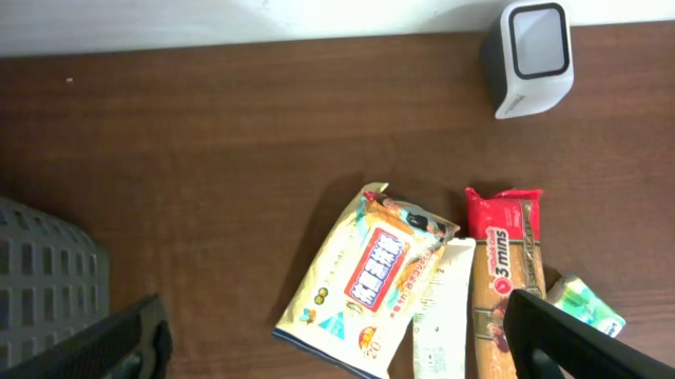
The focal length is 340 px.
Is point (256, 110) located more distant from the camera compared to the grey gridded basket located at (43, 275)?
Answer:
yes
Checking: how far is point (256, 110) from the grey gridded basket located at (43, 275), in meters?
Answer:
roughly 0.283 meters
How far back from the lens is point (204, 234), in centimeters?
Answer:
roughly 41.3 centimeters
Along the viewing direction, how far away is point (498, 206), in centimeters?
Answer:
roughly 39.9 centimeters
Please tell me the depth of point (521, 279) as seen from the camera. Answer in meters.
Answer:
roughly 0.381 meters
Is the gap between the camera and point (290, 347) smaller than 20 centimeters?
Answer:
no
